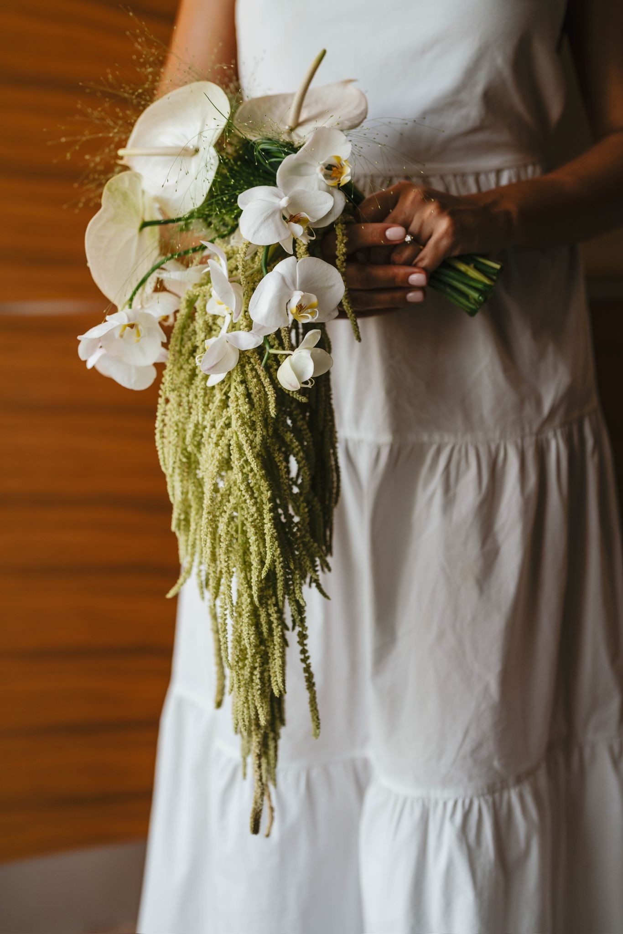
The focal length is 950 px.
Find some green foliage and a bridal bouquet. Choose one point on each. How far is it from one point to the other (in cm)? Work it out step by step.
Green foliage: pixel (249, 514), depth: about 66.7 cm
Bridal bouquet: pixel (241, 355), depth: about 67.0 cm
Gap in the image plane: about 11.2 cm
Depth gap = 67.0 - 66.7 = 0.3 cm
Distance = sqrt(gap in the image plane^2 + depth gap^2) = sqrt(11.2^2 + 0.3^2) = 11.2 cm
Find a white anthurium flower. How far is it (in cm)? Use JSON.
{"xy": [122, 238], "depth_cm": 73.7}
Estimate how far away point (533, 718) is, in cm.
88.0
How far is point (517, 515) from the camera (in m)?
0.846
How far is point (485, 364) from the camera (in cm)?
83.4
